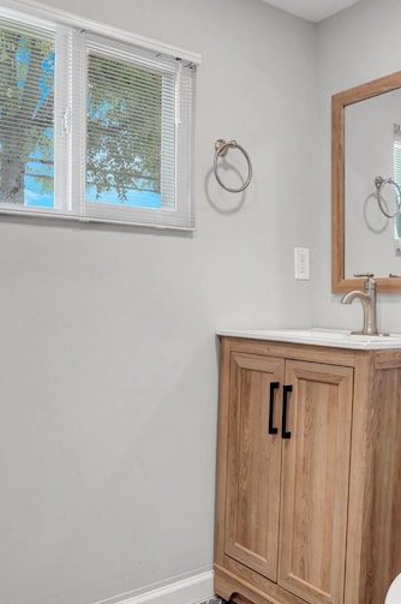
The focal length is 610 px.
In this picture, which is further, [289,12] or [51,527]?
[289,12]

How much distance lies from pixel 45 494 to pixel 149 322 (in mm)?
642

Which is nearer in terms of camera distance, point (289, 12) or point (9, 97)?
point (9, 97)

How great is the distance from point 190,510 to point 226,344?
2.05 ft

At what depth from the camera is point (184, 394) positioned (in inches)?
85.9

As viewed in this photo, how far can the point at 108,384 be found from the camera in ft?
6.55

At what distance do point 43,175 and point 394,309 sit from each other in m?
1.31

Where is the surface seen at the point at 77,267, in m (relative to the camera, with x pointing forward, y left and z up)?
(1.94, 0.38, 0.11)

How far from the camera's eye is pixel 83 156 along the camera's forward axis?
195 cm

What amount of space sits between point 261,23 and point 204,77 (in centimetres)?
39

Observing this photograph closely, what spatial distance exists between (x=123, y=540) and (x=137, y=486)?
182 mm

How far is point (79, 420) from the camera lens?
1940 mm

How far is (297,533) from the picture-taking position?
1.90 m

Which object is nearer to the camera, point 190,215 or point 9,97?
point 9,97

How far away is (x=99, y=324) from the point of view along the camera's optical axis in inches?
77.8

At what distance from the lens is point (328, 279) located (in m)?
2.52

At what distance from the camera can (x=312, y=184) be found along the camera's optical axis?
2575 millimetres

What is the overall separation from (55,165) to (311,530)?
1.38 m

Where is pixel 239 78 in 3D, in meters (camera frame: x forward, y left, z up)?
(2.35, -0.15, 0.84)

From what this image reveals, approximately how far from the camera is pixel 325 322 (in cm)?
254

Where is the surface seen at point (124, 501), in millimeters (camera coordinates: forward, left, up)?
(2030, 255, -673)
